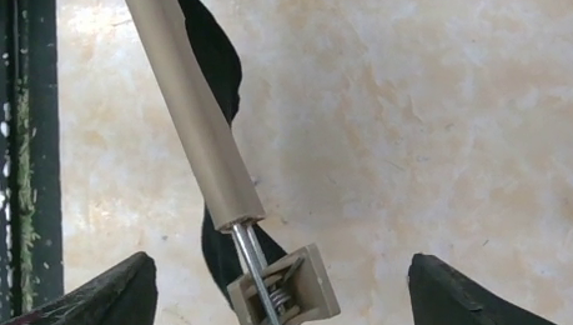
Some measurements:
distance camera to the spot at (347, 319): 45.1 centimetres
distance the spot at (65, 190) to the spot at (532, 164): 40.6 centimetres
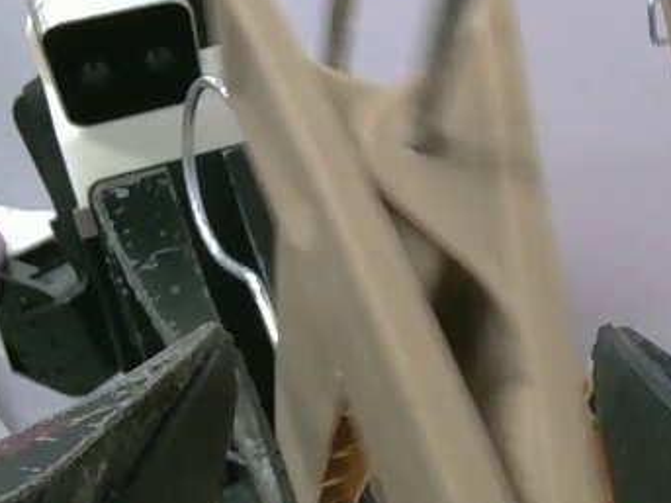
distance camera to the spot at (263, 453): 21.1 centimetres
distance the spot at (186, 34) to the spot at (20, 155): 60.1 centimetres
